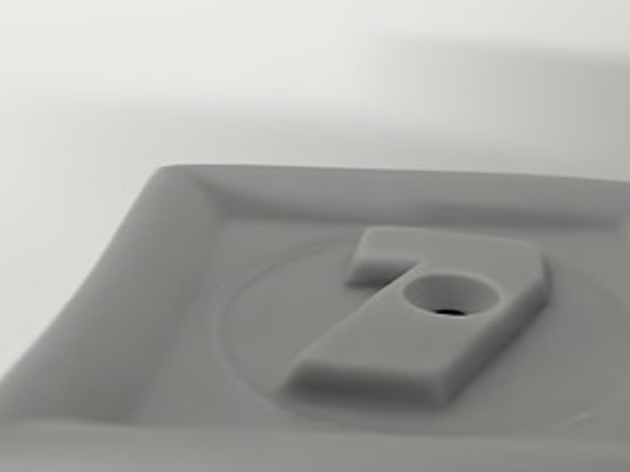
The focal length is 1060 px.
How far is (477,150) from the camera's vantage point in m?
0.191

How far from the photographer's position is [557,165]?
190mm

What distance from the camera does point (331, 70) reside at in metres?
0.189

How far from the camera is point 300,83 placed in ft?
0.624

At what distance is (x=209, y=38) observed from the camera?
0.189 meters

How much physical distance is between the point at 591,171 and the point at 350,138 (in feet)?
0.145

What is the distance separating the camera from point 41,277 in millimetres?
208

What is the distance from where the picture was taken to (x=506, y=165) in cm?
19.1

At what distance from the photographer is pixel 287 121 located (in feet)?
0.632

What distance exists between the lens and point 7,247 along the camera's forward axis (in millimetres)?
206

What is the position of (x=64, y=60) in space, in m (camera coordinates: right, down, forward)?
(-0.044, -0.031, 0.193)

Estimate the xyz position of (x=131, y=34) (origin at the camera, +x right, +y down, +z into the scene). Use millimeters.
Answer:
(-32, -35, 191)

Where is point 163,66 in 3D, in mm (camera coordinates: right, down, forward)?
(-27, -30, 192)
